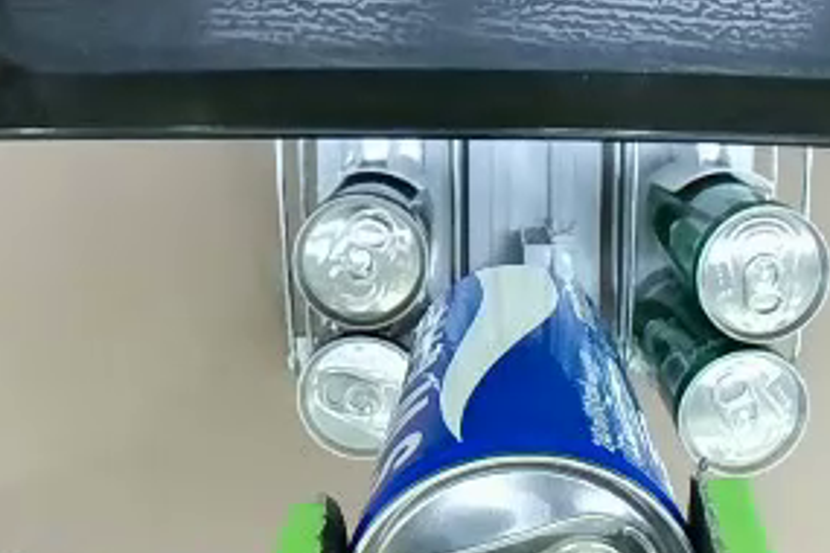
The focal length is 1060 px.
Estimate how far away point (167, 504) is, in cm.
55.7
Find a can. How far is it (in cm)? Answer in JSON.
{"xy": [353, 379], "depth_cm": 40.4}
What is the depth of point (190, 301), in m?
0.530
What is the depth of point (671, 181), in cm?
47.7
